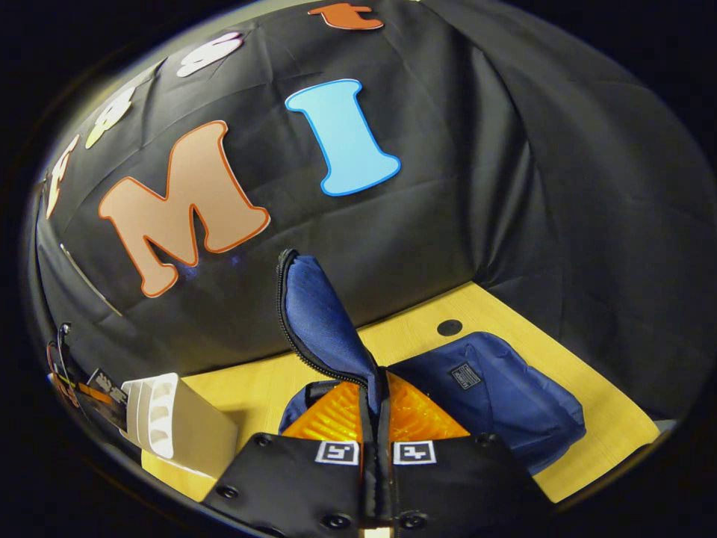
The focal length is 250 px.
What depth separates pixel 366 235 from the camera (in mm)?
475

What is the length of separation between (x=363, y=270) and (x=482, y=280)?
331 millimetres

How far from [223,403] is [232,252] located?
1.417 feet

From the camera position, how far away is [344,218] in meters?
0.458

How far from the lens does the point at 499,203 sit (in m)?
0.486

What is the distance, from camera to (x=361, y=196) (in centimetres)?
44.9

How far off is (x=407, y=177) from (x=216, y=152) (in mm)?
405

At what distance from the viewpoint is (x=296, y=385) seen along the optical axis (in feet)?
1.490

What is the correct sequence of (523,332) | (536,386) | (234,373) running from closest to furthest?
1. (536,386)
2. (523,332)
3. (234,373)

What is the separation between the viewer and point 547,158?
1.264 feet

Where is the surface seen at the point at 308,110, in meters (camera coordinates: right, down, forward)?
(-0.114, -0.372, 0.385)

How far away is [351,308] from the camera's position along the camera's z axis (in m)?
0.539

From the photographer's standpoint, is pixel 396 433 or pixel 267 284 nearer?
pixel 396 433

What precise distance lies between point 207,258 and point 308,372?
0.360 metres

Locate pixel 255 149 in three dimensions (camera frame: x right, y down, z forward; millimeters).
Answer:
(-208, -267, 387)

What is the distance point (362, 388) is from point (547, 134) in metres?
0.666

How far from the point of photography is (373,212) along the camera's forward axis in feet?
1.517

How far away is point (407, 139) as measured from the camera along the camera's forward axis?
16.85 inches

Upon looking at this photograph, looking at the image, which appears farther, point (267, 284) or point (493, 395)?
point (267, 284)

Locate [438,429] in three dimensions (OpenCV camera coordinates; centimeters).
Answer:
(3.2, 7.6, 7.4)

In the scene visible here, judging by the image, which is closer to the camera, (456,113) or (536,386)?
(536,386)

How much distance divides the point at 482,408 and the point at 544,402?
7.9 centimetres

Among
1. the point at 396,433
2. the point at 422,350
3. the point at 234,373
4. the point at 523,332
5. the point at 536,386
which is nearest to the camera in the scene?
the point at 396,433
